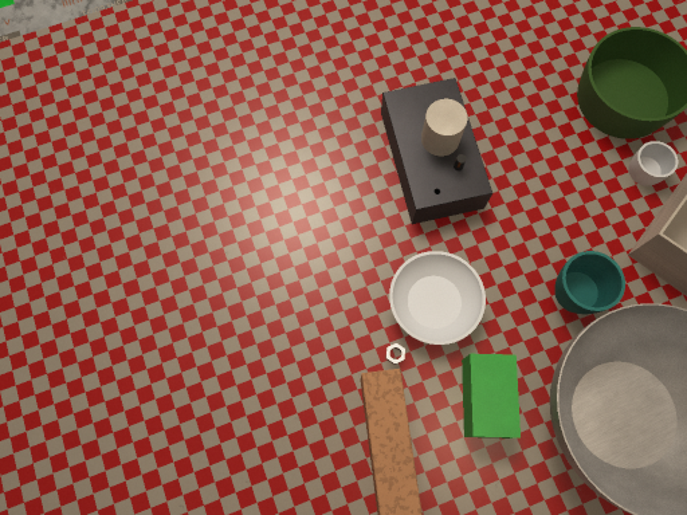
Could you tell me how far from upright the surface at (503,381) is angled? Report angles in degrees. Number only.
90
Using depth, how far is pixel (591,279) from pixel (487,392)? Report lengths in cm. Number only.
16
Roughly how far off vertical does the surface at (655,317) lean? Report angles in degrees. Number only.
13
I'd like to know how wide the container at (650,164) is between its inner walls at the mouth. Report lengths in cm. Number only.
3
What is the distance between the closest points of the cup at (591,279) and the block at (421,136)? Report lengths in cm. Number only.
9
